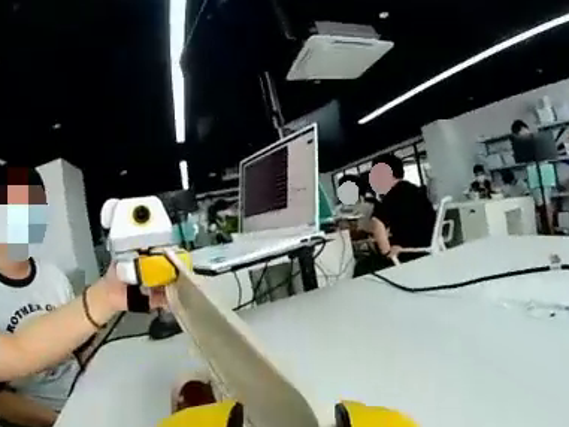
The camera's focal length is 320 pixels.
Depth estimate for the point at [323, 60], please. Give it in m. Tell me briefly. Looks like 3.28 metres.
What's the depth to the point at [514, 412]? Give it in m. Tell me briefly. Approximately 0.15 metres.
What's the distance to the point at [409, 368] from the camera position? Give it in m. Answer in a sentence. I'd estimate 0.26 metres.
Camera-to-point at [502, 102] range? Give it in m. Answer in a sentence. It's about 4.21 metres away.
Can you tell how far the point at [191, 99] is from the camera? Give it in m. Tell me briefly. 3.77 metres or so.
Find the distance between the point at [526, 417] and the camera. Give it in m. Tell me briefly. Close to 0.14 metres.
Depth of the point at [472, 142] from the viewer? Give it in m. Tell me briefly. Roughly 4.76 metres.
